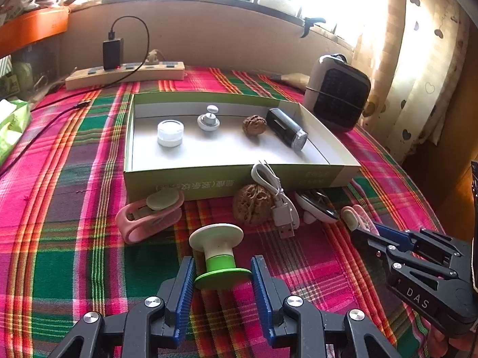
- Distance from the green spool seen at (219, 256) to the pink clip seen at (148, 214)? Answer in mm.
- approximately 53 mm
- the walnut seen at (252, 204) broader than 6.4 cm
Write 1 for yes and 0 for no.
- 0
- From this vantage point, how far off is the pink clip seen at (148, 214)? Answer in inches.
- approximately 5.0 in
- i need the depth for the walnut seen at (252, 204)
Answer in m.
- approximately 0.140 m
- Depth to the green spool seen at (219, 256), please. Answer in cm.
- approximately 11.3 cm
